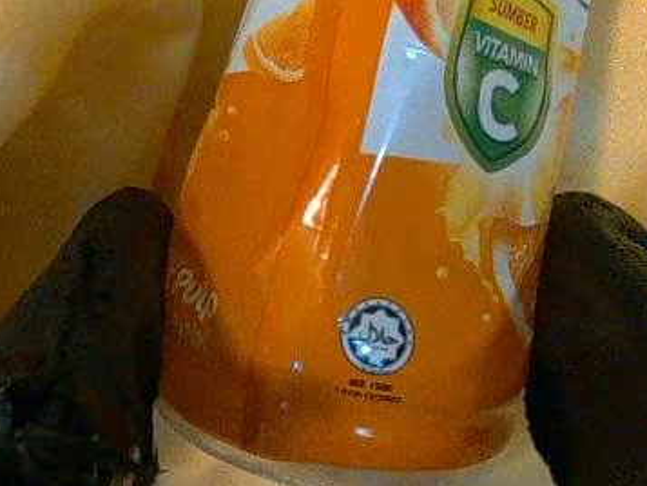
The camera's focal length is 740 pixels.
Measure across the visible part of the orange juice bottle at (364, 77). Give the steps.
Real size ≈ 3.9 cm
Endpoints: (235, 46), (568, 126)
Size in pixels = √((568 − 235)² + (126 − 46)²) = 342 px
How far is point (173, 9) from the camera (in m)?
0.10
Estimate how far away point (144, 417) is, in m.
0.07
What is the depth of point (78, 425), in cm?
6.4
